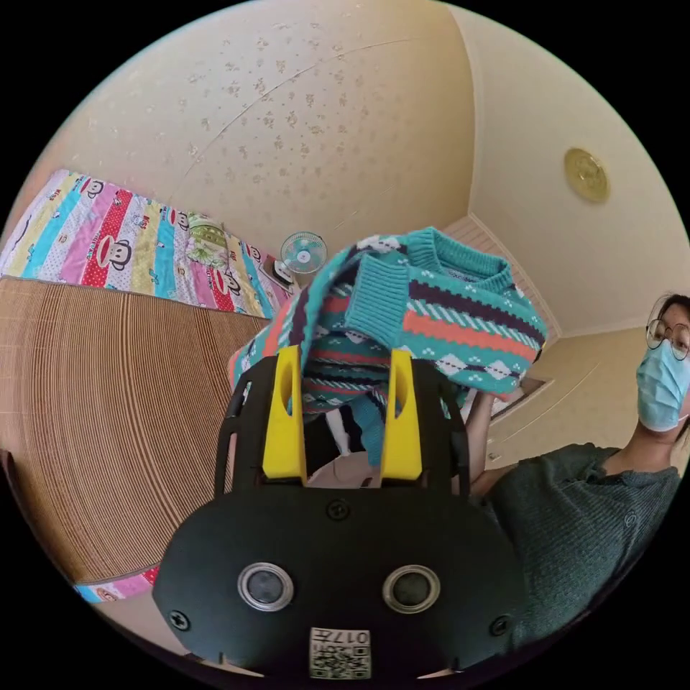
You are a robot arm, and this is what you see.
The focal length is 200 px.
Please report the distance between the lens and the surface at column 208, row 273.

0.782 m

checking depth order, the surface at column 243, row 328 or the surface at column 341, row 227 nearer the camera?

The surface at column 243, row 328

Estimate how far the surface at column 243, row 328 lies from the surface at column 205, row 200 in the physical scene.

0.825 m

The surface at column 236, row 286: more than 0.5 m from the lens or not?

Yes

